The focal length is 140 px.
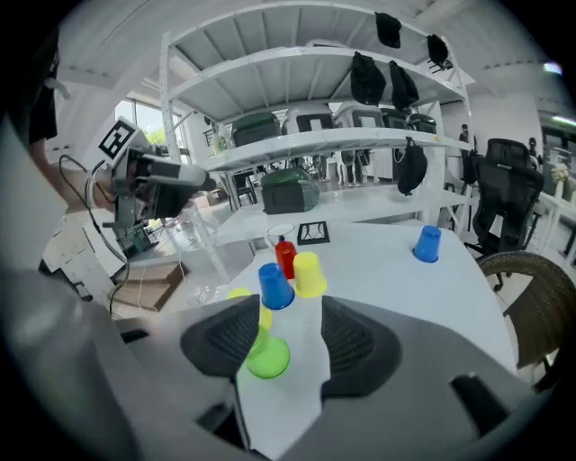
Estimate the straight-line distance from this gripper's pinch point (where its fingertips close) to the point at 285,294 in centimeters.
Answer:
15.3

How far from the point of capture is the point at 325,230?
1.607ft

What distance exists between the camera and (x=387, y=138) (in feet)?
1.560

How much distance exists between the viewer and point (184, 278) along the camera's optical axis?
139.8cm

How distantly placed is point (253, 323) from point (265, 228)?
566 millimetres

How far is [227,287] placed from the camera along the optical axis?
322mm

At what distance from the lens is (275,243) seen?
1.155 feet

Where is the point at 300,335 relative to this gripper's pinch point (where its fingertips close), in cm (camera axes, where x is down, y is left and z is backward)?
(12.4, -2.0, -8.9)

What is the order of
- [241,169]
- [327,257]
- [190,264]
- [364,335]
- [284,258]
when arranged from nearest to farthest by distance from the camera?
[364,335] → [284,258] → [327,257] → [241,169] → [190,264]

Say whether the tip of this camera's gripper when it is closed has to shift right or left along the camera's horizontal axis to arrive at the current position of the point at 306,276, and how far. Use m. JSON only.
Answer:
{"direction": "right", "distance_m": 0.034}

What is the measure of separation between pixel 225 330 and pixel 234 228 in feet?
2.356

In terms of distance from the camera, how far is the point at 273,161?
1.039 metres

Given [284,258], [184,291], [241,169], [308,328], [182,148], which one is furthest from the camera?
[182,148]

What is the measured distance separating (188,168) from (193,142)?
20.406 ft

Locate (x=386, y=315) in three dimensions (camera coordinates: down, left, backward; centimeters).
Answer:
(5.3, -5.9, -6.6)

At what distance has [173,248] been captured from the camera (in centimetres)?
159.3

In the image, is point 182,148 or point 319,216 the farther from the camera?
point 182,148

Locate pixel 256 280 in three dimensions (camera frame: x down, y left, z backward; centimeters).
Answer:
(12.9, 9.3, -33.4)

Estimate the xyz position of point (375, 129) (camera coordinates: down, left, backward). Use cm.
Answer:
(-45.0, -37.1, -46.1)

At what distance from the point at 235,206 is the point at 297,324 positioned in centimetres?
116.5

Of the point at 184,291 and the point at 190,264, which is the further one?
the point at 190,264

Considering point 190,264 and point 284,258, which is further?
point 190,264

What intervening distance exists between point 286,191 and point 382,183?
3346 millimetres

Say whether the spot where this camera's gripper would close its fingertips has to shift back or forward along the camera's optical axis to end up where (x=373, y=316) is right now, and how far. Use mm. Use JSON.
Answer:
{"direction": "back", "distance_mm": 39}

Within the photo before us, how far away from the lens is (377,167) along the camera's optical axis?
296.5cm

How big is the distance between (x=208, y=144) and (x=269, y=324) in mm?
6029

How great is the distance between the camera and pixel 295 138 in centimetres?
48.1
